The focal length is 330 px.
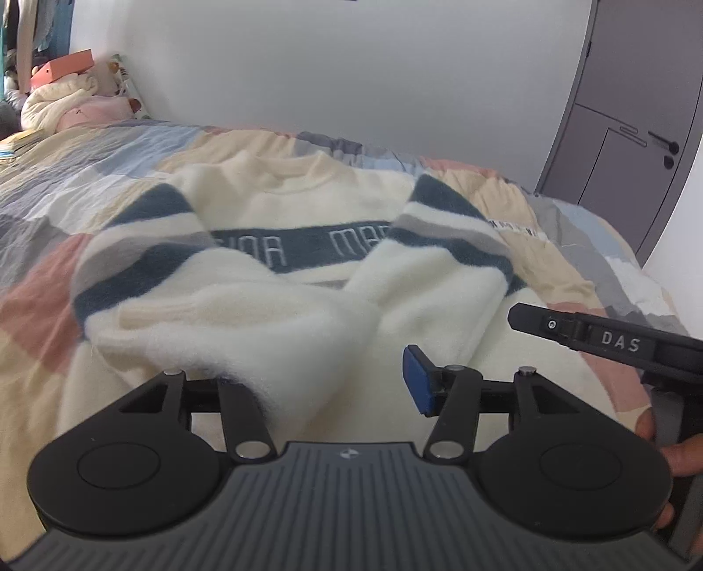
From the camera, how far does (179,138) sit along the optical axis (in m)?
0.65

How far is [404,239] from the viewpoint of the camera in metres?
0.39

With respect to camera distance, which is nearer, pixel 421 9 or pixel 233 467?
pixel 233 467

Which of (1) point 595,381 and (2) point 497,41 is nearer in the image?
(1) point 595,381

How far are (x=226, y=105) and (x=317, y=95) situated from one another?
1.618 ft

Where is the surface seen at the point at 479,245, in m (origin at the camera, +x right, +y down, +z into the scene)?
(0.161, -0.038, 0.390)

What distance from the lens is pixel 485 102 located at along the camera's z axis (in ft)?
4.74

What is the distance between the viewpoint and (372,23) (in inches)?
48.52

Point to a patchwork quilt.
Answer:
[66, 185]

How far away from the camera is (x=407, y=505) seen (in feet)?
0.15

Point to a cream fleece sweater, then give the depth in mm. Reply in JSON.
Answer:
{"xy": [308, 202], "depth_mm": 468}

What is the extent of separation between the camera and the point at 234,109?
4.952 ft

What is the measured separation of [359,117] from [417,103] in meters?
0.31

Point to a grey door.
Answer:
[637,132]

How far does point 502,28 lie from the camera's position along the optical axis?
1.17 metres

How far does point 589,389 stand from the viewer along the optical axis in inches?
10.18

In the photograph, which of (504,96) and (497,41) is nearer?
(497,41)

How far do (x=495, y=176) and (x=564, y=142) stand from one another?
119.9 centimetres

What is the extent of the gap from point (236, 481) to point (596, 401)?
0.35m

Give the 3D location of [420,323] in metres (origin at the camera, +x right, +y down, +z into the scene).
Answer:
(0.063, 0.043, 0.293)
